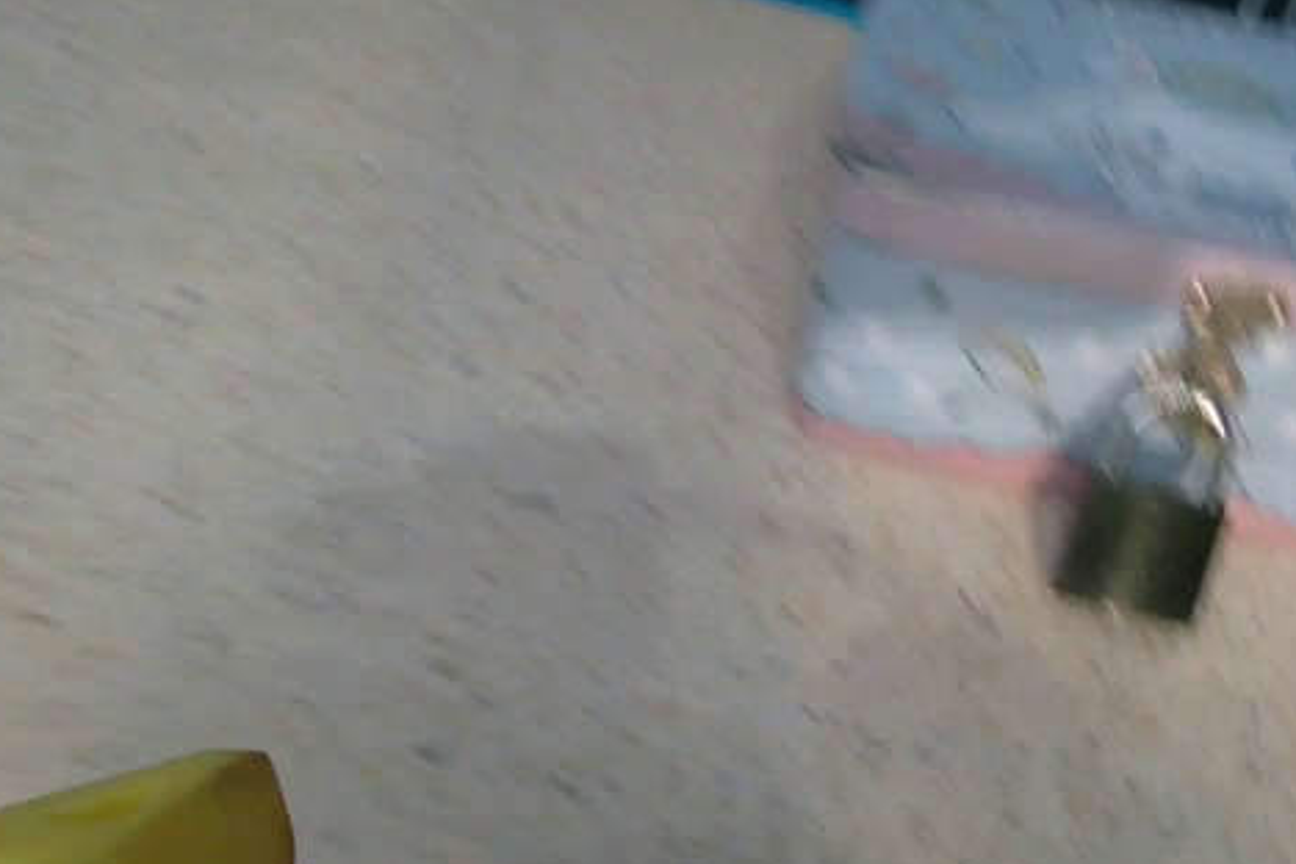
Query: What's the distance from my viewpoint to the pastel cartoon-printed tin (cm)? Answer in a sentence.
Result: The camera sees the pastel cartoon-printed tin at a depth of 23.5 centimetres.
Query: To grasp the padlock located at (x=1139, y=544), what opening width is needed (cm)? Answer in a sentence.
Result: To grasp the padlock located at (x=1139, y=544), the gripper must open about 3.1 centimetres.
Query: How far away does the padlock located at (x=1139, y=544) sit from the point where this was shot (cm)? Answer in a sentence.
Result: The padlock located at (x=1139, y=544) lies at roughly 23.0 centimetres from the camera.
